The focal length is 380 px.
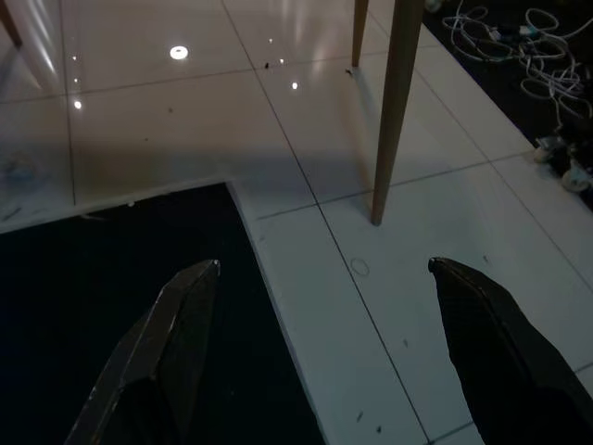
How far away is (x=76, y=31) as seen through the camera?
115.5cm

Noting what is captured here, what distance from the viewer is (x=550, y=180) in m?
1.05

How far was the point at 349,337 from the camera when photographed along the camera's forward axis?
30.20 inches

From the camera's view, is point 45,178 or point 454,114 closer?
point 45,178

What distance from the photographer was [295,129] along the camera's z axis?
40.97 inches

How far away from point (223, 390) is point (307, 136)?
25.98 inches

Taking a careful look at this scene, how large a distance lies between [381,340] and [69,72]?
1.09m

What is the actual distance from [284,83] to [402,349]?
0.81m

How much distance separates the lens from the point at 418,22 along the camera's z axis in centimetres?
58.7

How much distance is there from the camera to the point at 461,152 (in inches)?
42.25

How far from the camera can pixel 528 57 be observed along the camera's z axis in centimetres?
135.7

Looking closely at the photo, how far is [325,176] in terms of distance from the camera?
3.178 ft

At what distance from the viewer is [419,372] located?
29.54 inches

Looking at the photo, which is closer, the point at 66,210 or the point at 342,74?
the point at 66,210

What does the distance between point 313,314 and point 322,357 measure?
86 mm

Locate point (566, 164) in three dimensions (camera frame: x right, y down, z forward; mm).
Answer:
(754, -150, 1047)

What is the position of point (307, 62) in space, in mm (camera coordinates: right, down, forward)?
(34, -498, 1201)

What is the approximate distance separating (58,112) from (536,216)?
4.173ft

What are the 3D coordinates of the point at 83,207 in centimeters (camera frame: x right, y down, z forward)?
(-48.0, -2.5, 84.7)

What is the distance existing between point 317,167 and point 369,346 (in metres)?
0.46
